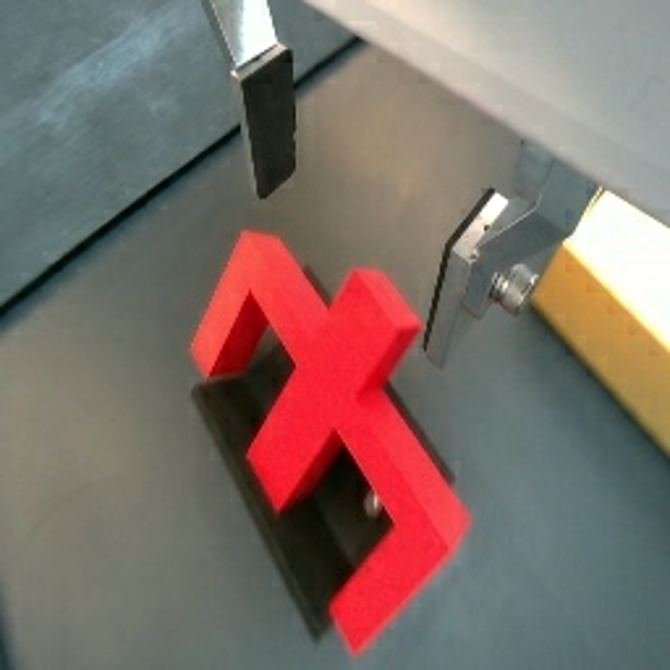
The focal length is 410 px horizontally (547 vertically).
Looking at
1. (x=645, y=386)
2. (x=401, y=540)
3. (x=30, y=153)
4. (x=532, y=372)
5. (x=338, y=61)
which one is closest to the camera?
(x=401, y=540)

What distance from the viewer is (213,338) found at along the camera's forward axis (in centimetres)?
24.0

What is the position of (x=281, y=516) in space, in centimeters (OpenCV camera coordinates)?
(-2.4, 7.2, 21.3)

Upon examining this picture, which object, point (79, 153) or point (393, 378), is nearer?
point (393, 378)

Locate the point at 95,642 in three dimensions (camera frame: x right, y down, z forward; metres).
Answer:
(-0.130, 0.129, 0.226)

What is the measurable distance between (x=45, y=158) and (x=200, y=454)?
0.20m

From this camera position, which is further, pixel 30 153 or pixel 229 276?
pixel 30 153

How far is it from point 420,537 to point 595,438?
0.14m

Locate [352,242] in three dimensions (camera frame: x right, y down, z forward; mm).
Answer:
(18, -51, 302)

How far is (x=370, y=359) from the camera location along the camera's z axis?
18.1 cm

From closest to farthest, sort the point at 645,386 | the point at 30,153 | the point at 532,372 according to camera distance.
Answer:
1. the point at 645,386
2. the point at 532,372
3. the point at 30,153

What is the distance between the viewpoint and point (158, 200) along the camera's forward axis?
0.33 m

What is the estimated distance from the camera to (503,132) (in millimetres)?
327

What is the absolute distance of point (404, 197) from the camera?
0.31 m

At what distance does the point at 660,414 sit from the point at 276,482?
0.712ft

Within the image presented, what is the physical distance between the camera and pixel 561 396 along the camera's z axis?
25.5 centimetres

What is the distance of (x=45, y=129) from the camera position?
0.942 ft

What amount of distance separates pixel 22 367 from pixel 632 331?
1.265ft

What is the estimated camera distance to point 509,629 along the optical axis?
0.710 feet

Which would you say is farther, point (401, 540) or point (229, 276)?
point (229, 276)

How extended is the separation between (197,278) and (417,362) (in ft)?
0.54

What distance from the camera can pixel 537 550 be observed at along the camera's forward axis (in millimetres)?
228

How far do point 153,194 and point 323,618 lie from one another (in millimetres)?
268
